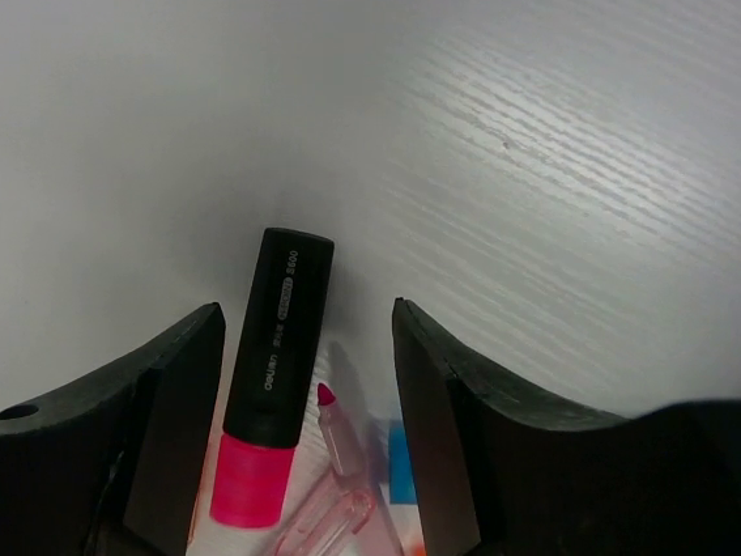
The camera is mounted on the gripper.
the pink highlighter at (284, 317) distance along gripper axis	1.1 cm.
lateral correction for the pink highlighter at (284, 317)	0.8 cm to the left.
